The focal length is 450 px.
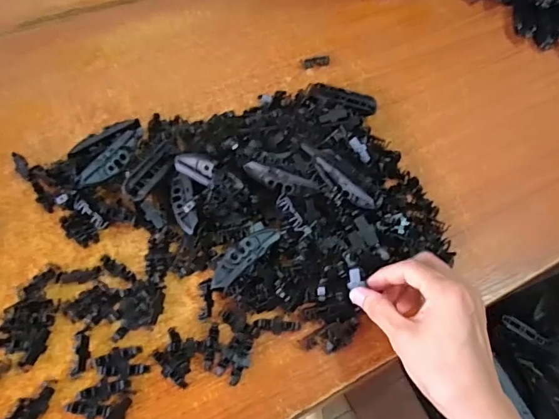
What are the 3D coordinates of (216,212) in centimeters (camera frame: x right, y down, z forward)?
(-5.4, 0.3, 38.3)

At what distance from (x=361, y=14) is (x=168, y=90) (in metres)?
0.270

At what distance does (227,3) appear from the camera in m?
0.573

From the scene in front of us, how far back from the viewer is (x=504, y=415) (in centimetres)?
27.7

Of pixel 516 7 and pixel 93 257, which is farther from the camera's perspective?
pixel 516 7

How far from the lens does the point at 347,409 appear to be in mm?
849

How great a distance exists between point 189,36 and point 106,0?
0.429ft

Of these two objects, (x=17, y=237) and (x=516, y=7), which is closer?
(x=17, y=237)

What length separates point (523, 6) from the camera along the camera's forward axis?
0.581m

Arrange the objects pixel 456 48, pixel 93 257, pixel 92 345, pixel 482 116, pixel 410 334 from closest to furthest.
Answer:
1. pixel 410 334
2. pixel 92 345
3. pixel 93 257
4. pixel 482 116
5. pixel 456 48

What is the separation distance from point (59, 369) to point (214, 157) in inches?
8.06

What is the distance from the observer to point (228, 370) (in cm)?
33.0

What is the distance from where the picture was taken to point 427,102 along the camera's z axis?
1.656 ft

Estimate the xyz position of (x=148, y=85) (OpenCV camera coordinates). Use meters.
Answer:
(-0.142, -0.133, 0.487)

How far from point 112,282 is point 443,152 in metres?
0.339

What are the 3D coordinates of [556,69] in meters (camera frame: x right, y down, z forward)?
(0.337, -0.171, 0.550)

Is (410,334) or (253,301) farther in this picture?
(253,301)

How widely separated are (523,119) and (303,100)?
0.821 feet

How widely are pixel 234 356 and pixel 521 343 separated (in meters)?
0.588

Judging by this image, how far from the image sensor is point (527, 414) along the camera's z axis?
1.997 ft

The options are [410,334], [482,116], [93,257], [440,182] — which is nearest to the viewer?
[410,334]

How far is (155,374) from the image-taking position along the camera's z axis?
12.91 inches

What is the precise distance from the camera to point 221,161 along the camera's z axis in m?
0.401
